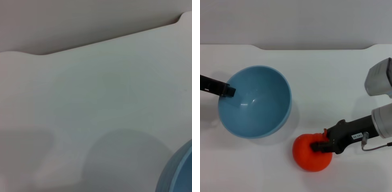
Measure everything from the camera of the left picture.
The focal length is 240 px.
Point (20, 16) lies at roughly 35.7 centimetres from the camera.
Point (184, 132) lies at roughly 36.7 centimetres from the camera.
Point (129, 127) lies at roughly 35.0 centimetres from the camera.
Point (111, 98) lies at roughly 37.0 centimetres from the camera.
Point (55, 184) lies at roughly 29.0 centimetres from the camera.
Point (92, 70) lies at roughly 39.4 centimetres from the camera.
